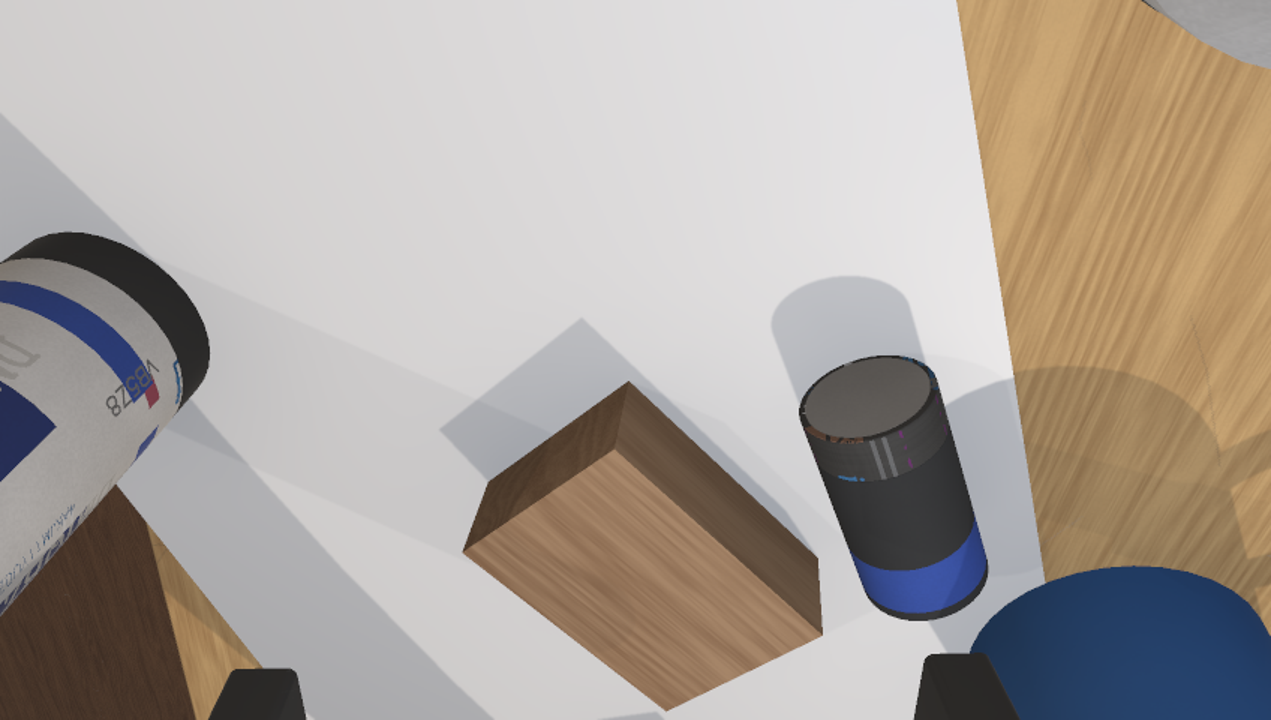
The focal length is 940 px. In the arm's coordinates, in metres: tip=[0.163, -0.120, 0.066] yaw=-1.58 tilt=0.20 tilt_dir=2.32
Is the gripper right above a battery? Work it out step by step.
Battery: pixel (897, 485)
Where the gripper would land: (681, 272)
Error right in the picture ≈ 0.053 m
Error up in the picture ≈ -0.034 m
Picture right, in the arm's axes = (cos(yaw), sin(yaw)) = (cos(-1.58), sin(-1.58)) = (-0.009, -1.000)
Picture up, in the arm's axes = (-sin(yaw), cos(yaw)) = (1.000, -0.009)
Move = error right * picture right + error up * picture up = 0.053 * (-0.009, -1.000) + (-0.034) * (1.000, -0.009) = (-0.034, -0.053) m
New position = tip + move = (0.163, -0.120) + (-0.034, -0.053) = (0.129, -0.173) m
Length of the move = sqrt((-0.034)^2 + (-0.053)^2) = 0.063 m
Lined up (within 0.02 m)? 0.063 >= 0.02, so no
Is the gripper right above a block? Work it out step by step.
Block: pixel (648, 552)
Where the gripper would land: (681, 272)
Error right in the picture ≈ -0.004 m
Error up in the picture ≈ -0.066 m
Picture right, in the arm's axes = (cos(yaw), sin(yaw)) = (cos(-1.58), sin(-1.58)) = (-0.009, -1.000)
Picture up, in the arm's axes = (-sin(yaw), cos(yaw)) = (1.000, -0.009)
Move = error right * picture right + error up * picture up = -0.004 * (-0.009, -1.000) + (-0.066) * (1.000, -0.009) = (-0.066, 0.005) m
New position = tip + move = (0.163, -0.120) + (-0.066, 0.005) = (0.097, -0.115) m
Length of the move = sqrt((-0.066)^2 + 0.005^2) = 0.066 m
Lined up (within 0.02 m)? 0.066 >= 0.02, so no
